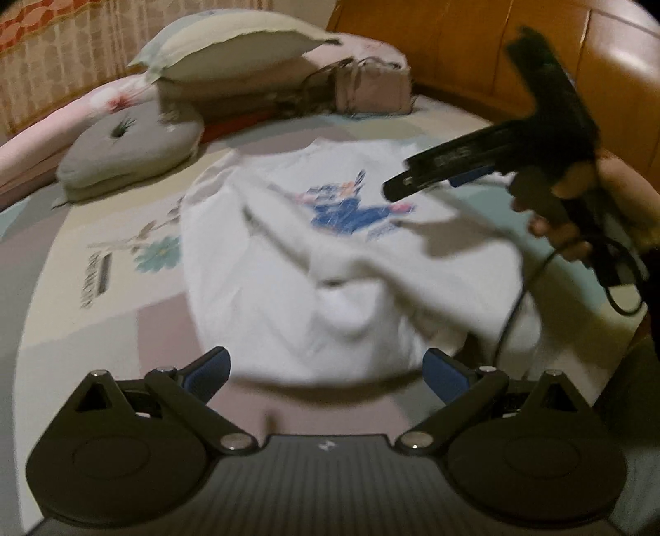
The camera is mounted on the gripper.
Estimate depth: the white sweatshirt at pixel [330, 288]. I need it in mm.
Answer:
201mm
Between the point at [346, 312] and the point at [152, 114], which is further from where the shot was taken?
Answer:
The point at [152, 114]
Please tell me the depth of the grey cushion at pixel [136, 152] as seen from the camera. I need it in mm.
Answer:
425mm
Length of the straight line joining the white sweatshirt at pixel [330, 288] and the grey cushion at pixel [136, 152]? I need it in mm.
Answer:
458mm
